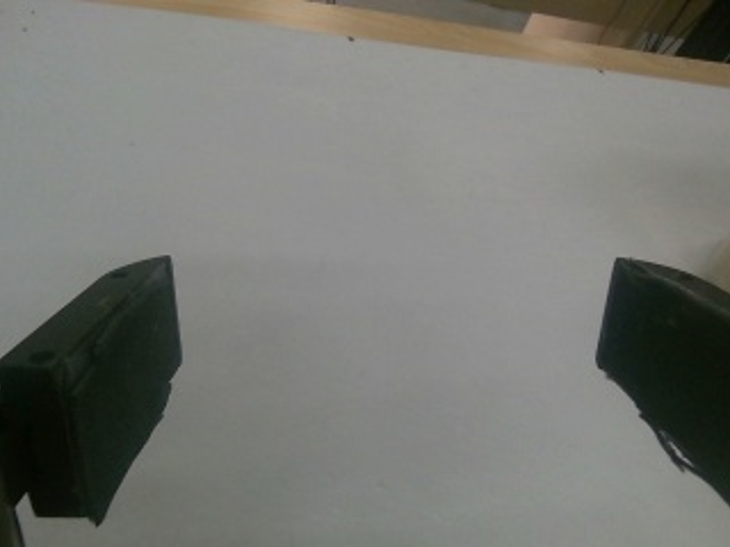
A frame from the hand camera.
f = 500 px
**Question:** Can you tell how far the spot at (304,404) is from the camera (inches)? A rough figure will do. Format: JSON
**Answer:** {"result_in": 6}

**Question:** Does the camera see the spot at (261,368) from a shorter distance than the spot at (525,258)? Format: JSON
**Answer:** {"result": true}

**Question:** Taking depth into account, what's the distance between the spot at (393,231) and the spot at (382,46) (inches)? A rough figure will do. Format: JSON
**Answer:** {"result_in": 7}

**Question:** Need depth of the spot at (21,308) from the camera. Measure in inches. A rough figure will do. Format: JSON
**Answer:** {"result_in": 6}

